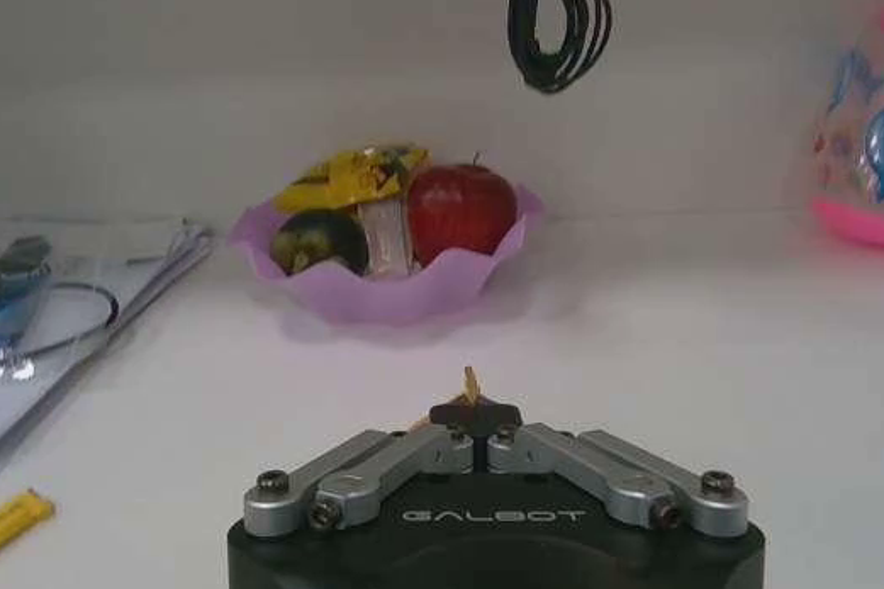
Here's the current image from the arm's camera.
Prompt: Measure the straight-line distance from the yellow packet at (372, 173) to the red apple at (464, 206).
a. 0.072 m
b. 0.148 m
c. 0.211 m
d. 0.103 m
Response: a. 0.072 m

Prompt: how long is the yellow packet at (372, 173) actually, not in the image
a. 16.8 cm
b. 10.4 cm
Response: b. 10.4 cm

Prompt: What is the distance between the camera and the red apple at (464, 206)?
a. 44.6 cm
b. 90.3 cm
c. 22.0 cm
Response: a. 44.6 cm

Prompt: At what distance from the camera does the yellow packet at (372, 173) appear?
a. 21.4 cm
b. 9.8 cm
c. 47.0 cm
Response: c. 47.0 cm

